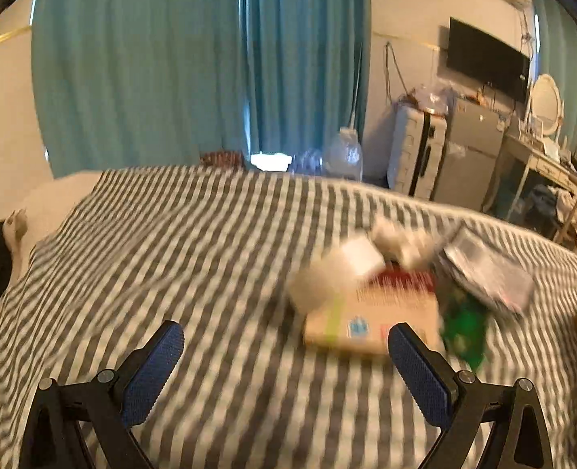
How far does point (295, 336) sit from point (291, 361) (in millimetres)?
23

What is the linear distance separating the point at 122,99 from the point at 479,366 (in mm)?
1202

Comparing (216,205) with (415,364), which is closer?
(415,364)

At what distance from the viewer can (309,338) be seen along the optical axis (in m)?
0.171

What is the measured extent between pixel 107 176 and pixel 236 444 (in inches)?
19.99

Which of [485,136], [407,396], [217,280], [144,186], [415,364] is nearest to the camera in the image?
[415,364]

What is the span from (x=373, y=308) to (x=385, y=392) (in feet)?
0.223

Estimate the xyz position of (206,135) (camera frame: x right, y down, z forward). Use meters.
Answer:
(-0.522, -0.645, 1.447)

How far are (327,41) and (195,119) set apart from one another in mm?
1111

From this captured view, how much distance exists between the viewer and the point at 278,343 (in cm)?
19.0

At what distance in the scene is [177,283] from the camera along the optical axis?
0.238 m

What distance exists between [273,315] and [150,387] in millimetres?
148

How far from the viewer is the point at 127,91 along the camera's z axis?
0.727m

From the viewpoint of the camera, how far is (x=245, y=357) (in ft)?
0.592

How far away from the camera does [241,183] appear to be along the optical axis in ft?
1.160

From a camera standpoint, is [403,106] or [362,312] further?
[403,106]

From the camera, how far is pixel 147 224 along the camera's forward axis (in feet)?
1.018

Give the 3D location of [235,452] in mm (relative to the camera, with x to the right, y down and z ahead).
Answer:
(-36, 146, 116)

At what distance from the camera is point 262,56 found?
5.131 ft

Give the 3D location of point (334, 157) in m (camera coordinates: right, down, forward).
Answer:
(0.261, -0.441, 1.362)

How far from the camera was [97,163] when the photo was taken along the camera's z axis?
70.6 centimetres

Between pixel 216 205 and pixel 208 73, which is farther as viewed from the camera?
pixel 208 73

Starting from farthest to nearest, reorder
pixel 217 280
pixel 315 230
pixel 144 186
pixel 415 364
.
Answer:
1. pixel 144 186
2. pixel 315 230
3. pixel 217 280
4. pixel 415 364
